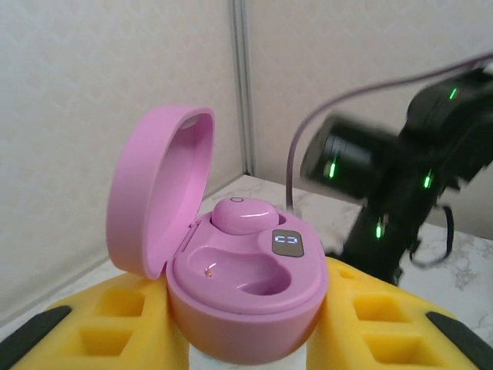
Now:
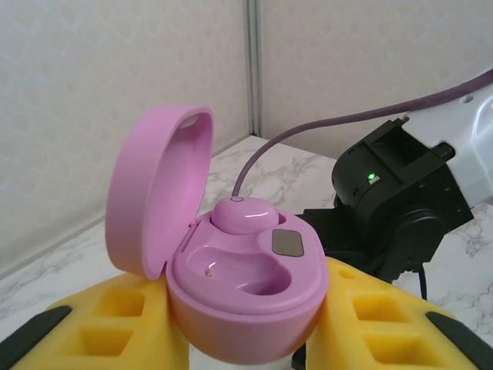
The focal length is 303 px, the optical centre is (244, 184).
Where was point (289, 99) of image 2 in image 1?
[279, 140]
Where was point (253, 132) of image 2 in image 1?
[246, 172]
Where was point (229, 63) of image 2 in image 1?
[222, 109]
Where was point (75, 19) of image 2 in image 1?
[79, 79]
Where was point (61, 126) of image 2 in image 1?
[62, 175]
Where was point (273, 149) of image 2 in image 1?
[267, 188]
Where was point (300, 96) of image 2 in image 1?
[290, 137]
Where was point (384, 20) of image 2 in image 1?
[362, 69]
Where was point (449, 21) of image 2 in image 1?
[419, 70]
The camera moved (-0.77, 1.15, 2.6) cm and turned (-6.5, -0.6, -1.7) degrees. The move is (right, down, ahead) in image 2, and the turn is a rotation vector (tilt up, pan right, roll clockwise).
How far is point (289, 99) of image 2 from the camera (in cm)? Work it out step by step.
Same point in image 1: (279, 140)
Lens distortion: small
Without the rotation = (279, 140) rotated by (6.5, 0.6, 1.7) degrees = (285, 105)
Parallax in y = 105 − 99 = 6 px, too small to triangulate
Depth by eye ≈ 87.8 cm
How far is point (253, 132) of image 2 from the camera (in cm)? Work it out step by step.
Same point in image 1: (246, 172)
Lens distortion: small
Without the rotation = (246, 172) rotated by (6.5, 0.6, 1.7) degrees = (250, 137)
Parallax in y = 137 − 132 = 5 px, too small to triangulate
Depth by eye ≈ 99.5 cm
